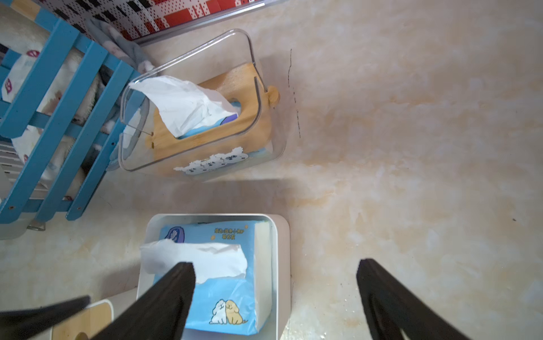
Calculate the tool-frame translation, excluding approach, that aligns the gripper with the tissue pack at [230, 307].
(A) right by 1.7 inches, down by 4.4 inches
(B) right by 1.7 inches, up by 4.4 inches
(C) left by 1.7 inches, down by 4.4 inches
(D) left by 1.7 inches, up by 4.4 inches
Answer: (C)
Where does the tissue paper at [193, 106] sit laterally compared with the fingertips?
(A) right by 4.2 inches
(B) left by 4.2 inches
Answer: (B)
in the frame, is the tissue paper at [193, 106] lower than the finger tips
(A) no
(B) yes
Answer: (A)
